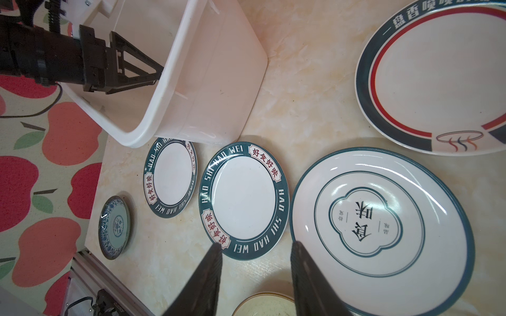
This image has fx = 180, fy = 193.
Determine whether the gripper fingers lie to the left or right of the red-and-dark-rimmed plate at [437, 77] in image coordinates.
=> left
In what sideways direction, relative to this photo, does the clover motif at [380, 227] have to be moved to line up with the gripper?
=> left
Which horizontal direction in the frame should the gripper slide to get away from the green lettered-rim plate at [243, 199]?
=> right
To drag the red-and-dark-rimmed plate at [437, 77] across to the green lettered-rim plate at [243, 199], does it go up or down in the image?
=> down
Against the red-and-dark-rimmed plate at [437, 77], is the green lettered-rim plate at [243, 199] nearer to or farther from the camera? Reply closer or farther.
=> farther
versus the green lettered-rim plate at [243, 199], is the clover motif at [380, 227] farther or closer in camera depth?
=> closer
